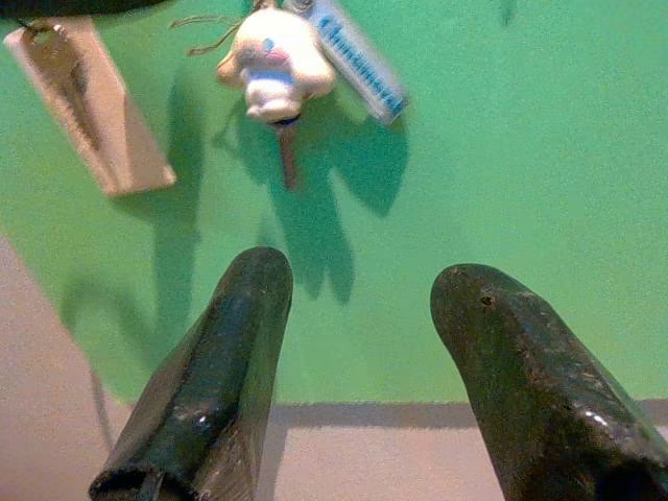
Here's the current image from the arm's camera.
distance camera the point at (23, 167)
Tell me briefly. In this image, the depth of the point at (23, 167) is roughly 224mm.
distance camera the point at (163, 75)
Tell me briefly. In this image, the depth of the point at (163, 75) is roughly 191mm.
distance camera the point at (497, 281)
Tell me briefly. In this image, the depth of the point at (497, 281) is roughly 81mm.
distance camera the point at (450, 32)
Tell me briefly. In this image, the depth of the point at (450, 32) is roughly 172mm.
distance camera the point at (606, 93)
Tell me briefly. In this image, the depth of the point at (606, 93) is roughly 179mm.
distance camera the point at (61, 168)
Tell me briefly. In this image, the depth of the point at (61, 168) is roughly 223mm.
